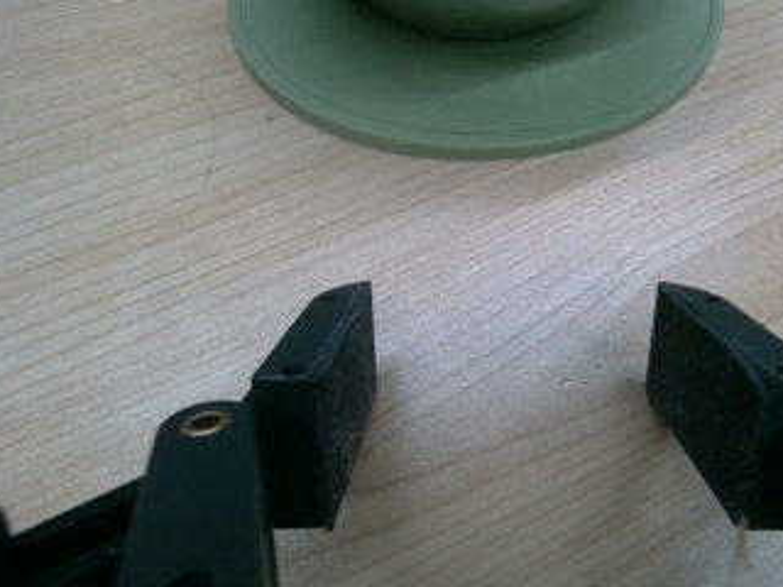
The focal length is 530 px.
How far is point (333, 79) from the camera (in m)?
0.150
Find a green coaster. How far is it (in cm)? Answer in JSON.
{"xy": [414, 91], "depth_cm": 14.7}
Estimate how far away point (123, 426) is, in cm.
10.5
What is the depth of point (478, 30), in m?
0.150
